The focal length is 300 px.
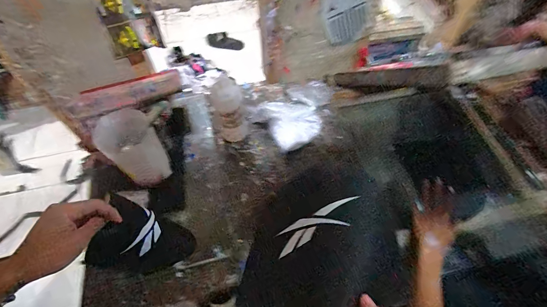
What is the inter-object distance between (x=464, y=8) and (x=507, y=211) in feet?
2.406

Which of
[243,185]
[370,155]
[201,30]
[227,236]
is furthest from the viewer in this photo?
[201,30]

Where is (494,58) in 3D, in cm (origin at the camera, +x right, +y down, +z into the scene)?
(36.2, -15.5, 48.9)

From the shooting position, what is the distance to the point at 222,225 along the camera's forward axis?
0.808m

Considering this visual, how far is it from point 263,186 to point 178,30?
1.551m

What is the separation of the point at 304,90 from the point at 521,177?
704mm

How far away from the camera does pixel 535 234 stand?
82.9 centimetres

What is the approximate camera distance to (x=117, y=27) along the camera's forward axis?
0.731 meters

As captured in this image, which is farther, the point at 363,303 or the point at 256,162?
the point at 256,162

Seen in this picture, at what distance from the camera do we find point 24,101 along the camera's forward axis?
1.669 meters

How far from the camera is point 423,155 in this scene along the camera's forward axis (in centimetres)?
105.7

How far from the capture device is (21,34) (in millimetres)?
765

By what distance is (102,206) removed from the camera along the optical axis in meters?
0.409

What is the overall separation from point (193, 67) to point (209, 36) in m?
0.868

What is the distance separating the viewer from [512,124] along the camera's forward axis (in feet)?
3.107

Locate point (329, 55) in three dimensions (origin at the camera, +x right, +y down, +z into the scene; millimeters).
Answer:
(204, -356, 1083)

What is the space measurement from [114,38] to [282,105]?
0.494 metres

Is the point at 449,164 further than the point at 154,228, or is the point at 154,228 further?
the point at 449,164

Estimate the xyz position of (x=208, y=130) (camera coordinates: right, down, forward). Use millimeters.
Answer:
(-208, -75, 961)

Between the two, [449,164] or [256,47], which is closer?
[449,164]

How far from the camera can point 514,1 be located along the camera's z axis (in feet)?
3.263

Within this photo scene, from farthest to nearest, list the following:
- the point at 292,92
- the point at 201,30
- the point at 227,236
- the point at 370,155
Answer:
the point at 201,30 > the point at 370,155 > the point at 292,92 > the point at 227,236

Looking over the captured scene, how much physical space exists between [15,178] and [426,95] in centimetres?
192.4
